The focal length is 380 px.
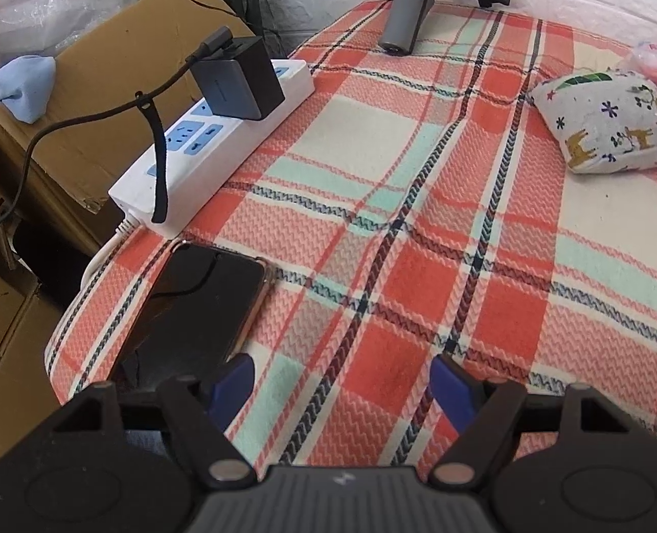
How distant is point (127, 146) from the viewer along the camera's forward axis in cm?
33.1

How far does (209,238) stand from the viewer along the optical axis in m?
0.237

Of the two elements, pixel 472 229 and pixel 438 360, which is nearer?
pixel 438 360

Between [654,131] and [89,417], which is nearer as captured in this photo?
[89,417]

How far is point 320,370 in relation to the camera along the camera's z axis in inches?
6.78

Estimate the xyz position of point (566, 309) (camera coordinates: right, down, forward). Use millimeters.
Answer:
(117, 21, 162)

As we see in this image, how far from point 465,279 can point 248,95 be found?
17.6 centimetres

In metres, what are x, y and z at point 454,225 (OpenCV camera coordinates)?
(0.069, -0.023, 0.203)

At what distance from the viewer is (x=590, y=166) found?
183mm

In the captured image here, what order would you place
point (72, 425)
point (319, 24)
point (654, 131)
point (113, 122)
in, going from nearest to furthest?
point (72, 425), point (654, 131), point (113, 122), point (319, 24)

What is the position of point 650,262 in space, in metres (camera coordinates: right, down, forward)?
(0.183, -0.003, 0.161)

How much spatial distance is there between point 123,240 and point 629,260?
336 millimetres

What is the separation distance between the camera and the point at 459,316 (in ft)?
0.568

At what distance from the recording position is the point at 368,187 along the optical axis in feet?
0.770

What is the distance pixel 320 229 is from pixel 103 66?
310 millimetres

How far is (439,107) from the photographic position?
268 mm

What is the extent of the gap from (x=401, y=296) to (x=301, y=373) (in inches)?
2.36

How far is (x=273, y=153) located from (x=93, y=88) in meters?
0.222

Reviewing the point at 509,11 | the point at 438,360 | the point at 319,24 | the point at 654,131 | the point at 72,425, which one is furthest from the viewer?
the point at 319,24

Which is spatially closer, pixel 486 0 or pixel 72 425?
pixel 72 425

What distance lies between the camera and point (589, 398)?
0.074 m

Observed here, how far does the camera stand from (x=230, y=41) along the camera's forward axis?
0.213m

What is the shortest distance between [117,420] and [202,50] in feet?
0.717
